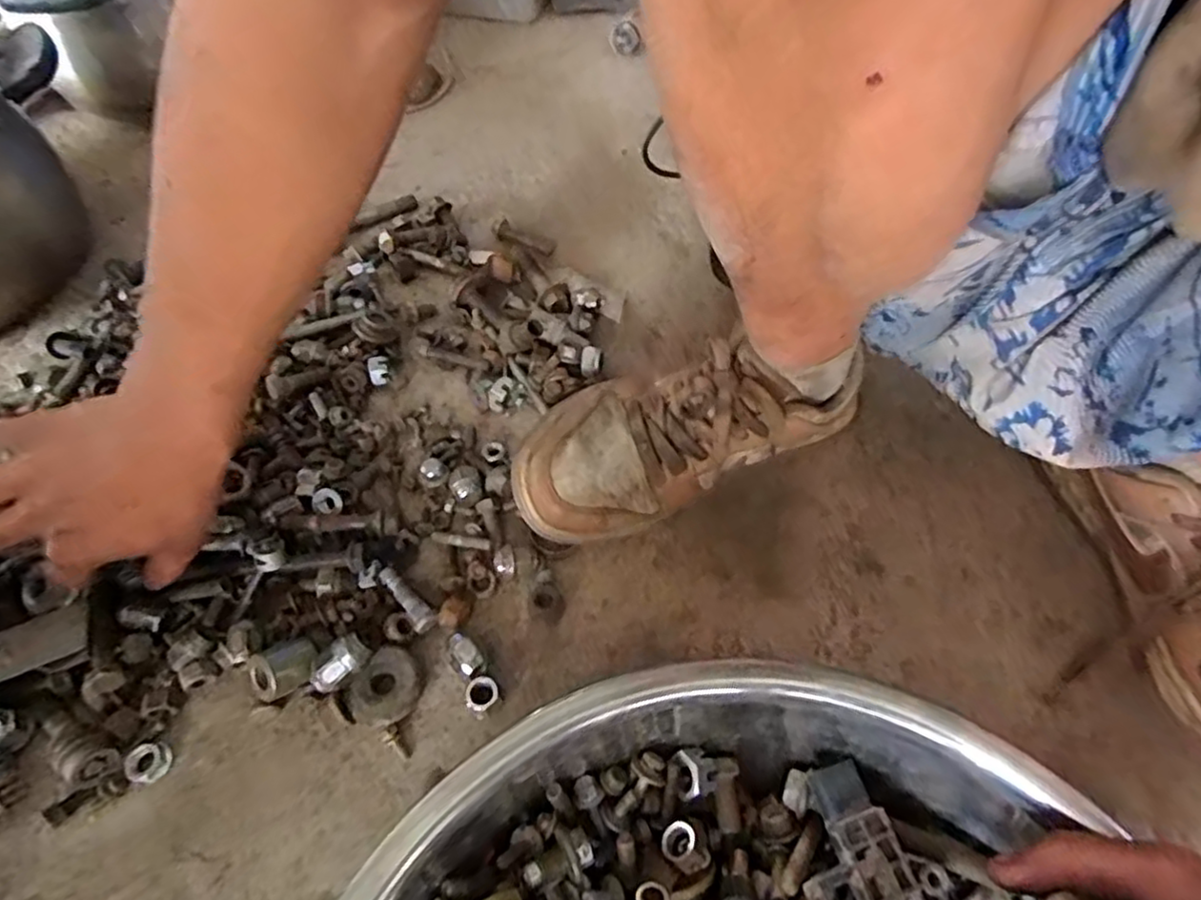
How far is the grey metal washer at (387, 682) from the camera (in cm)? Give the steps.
Opposite edges: (383, 646), (382, 728)
Real span ~ 4.8 cm
Apparent span = sqrt((383 - 382)**2 + (728 - 646)**2) = 82 px
Focal length ~ 690 px
Depth = focal length * real span / apparent span = 690 * 4.8 / 82 = 40.4 cm
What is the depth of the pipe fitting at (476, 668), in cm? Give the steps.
Opposite edges: (458, 632), (485, 713)
Real span ~ 5.1 cm
Apparent span = sqrt((485 - 458)**2 + (713 - 632)**2) = 85 px
Depth = focal length * real span / apparent span = 690 * 5.1 / 85 = 41.4 cm
